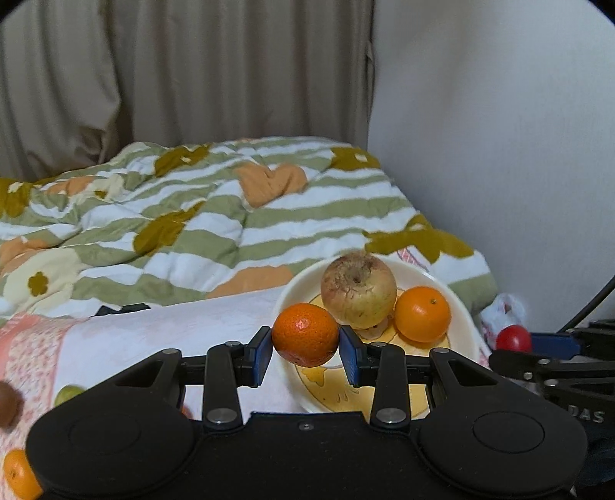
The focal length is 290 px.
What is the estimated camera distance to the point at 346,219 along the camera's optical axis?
72.0cm

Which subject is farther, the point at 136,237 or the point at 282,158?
the point at 282,158

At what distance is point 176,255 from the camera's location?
1.760 feet

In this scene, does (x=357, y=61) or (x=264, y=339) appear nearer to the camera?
(x=264, y=339)

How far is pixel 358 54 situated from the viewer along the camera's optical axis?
3.199 ft

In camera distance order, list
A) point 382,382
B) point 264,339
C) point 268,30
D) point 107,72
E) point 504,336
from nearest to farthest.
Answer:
point 382,382
point 264,339
point 504,336
point 107,72
point 268,30

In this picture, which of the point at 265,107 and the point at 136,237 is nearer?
the point at 136,237

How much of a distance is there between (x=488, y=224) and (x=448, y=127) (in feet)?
1.07

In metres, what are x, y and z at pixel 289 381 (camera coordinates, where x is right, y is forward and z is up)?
(-0.013, 0.207, -0.087)

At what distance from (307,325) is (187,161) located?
3.431 feet

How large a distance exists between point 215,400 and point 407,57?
114.8cm

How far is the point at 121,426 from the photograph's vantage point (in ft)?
0.16

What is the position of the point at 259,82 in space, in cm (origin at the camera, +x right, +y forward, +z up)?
(-20.4, 105.7, 80.8)

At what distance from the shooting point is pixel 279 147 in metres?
1.06

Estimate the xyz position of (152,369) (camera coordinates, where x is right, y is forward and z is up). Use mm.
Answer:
(-54, 86, -36)

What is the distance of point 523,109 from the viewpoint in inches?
18.17

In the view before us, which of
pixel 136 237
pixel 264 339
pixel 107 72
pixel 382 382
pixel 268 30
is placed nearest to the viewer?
pixel 382 382

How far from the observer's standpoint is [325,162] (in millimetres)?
928

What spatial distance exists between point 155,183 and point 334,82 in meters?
0.91

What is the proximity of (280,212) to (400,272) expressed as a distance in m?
0.50

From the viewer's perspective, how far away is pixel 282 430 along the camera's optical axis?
0.06 m

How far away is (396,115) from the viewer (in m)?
0.98

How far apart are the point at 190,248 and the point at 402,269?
16.67 inches
